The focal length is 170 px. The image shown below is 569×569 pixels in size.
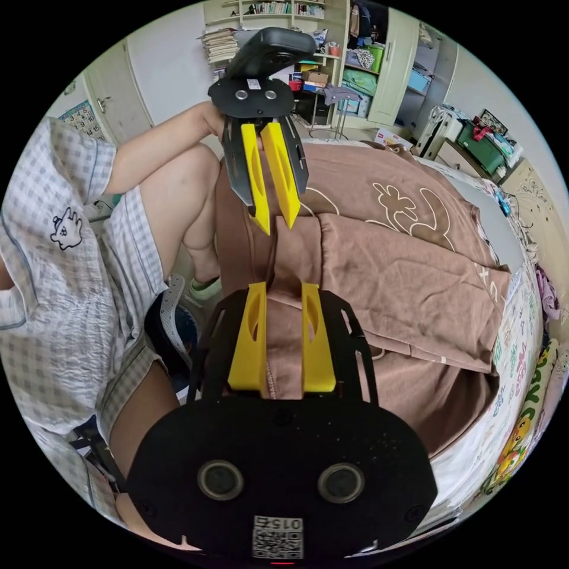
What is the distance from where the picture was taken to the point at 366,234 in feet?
0.643

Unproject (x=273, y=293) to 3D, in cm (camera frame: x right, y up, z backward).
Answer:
(-1.2, -0.4, -16.6)

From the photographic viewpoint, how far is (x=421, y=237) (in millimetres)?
214

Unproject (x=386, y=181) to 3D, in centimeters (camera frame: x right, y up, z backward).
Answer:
(19.7, 21.0, -25.5)

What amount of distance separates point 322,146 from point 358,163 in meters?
0.085

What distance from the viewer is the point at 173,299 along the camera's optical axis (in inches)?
14.30

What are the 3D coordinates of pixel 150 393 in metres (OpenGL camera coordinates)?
(-0.229, -0.176, -0.194)

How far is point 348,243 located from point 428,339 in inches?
6.22

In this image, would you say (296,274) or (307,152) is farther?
(307,152)

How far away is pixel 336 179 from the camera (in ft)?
0.785

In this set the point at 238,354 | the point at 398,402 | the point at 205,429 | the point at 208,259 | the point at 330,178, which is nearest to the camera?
the point at 205,429

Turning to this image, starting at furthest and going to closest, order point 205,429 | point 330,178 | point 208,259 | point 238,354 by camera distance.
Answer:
point 208,259
point 330,178
point 238,354
point 205,429

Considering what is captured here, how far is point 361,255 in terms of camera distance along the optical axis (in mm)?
186

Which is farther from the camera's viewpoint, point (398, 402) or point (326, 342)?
point (398, 402)

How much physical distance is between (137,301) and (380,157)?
2.032ft

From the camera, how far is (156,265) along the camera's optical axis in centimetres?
27.4

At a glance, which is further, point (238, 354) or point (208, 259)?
point (208, 259)

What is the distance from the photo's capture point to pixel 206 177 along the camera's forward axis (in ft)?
0.879

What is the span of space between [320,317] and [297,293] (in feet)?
0.253

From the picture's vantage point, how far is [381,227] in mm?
202

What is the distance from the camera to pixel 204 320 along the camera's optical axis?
1.791 feet

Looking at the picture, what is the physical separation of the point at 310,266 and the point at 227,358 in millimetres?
133

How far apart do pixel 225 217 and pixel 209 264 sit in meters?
0.274
